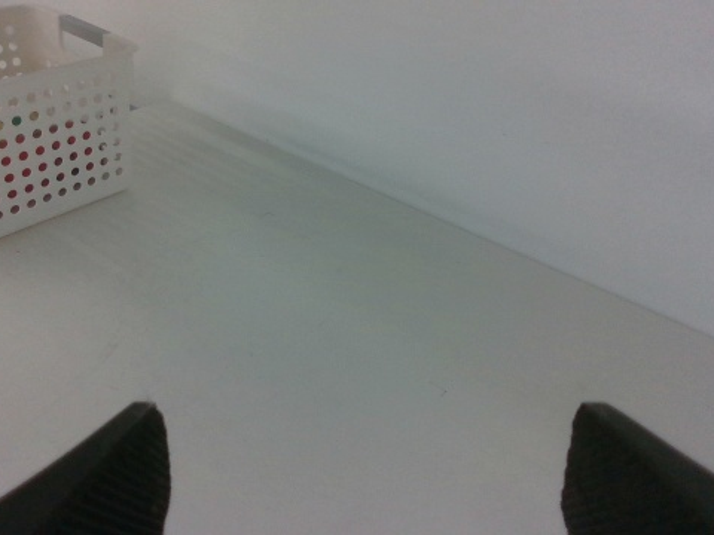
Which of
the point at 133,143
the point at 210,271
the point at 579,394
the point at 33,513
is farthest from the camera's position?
the point at 133,143

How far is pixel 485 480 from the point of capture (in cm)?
44.4

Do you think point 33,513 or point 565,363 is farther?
point 565,363

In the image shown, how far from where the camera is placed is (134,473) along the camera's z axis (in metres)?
0.100

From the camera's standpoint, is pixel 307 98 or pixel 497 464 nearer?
pixel 497 464

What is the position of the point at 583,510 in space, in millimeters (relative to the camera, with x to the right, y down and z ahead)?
(37, 40, 112)

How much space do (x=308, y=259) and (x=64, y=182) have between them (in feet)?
0.803

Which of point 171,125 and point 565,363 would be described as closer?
point 565,363

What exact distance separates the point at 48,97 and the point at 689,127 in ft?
1.721

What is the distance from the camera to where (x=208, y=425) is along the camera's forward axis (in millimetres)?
457

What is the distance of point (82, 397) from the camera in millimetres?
467

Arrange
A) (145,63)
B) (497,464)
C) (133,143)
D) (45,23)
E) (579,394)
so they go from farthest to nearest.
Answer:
(145,63) → (133,143) → (45,23) → (579,394) → (497,464)

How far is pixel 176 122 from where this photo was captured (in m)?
0.827

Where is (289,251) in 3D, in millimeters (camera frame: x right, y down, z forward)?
(-63, -15, 623)

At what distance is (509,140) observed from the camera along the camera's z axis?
2.062 feet

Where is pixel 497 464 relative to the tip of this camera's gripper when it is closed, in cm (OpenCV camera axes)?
(9.1, 10.1, 33.7)

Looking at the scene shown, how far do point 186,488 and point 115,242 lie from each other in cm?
27.7

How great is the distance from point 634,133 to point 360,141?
28.7 centimetres

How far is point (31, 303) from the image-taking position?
538 millimetres

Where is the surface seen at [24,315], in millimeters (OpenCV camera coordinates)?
(-262, 38, 526)

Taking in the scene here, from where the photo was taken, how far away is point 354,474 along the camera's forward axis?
0.436 meters

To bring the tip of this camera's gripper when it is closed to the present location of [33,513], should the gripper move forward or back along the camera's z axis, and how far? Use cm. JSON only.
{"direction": "back", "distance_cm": 4.0}

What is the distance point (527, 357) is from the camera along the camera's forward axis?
0.543 m

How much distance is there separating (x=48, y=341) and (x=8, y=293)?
72 millimetres

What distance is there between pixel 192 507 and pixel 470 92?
43.2 centimetres

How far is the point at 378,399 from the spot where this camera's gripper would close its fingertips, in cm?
37.9

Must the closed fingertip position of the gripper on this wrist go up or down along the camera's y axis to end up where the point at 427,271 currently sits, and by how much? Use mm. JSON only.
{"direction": "up", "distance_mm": 28}
